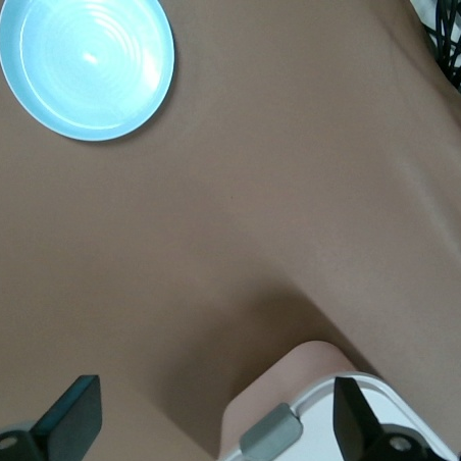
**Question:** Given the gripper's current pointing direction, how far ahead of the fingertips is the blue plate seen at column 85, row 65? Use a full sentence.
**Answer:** The approach depth from the fingertips to the blue plate seen at column 85, row 65 is about 30 centimetres.

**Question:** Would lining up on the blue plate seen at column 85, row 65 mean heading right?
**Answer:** no

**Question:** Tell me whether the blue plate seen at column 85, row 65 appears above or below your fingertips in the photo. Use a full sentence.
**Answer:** In the photo, the blue plate seen at column 85, row 65 is above the fingertips.

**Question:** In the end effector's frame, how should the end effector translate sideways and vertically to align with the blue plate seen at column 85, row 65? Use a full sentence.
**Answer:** The in-plane displacement from the gripper axis to the blue plate seen at column 85, row 65 amounts to 17 centimetres to the left and 24 centimetres up.

